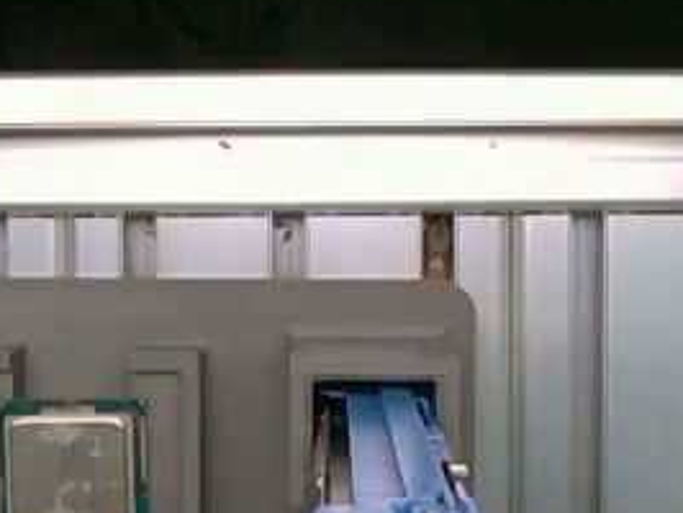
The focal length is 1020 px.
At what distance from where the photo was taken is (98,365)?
261 millimetres

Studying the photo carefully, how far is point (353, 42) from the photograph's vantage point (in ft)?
3.604

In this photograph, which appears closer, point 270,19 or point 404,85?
point 404,85

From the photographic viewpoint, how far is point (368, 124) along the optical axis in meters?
0.269

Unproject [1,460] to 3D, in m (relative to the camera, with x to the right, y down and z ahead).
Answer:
(-0.086, 0.051, 0.256)

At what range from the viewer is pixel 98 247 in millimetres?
271

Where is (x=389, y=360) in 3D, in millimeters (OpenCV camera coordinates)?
(11, 25, 245)

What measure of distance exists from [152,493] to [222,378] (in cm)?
3.3

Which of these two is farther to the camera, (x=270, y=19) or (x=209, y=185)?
(x=270, y=19)

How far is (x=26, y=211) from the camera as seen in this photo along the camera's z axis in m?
0.271

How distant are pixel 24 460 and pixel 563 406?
0.141 m

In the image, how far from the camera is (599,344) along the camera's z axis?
0.274m

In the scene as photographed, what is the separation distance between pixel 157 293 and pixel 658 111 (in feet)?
0.462

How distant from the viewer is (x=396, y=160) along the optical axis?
0.889 ft

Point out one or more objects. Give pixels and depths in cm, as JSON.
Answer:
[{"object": "grey tray", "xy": [216, 319], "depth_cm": 26.5}]

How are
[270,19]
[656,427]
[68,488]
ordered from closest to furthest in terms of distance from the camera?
[68,488] → [656,427] → [270,19]

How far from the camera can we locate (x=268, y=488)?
0.267 m

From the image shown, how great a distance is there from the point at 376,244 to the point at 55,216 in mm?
86
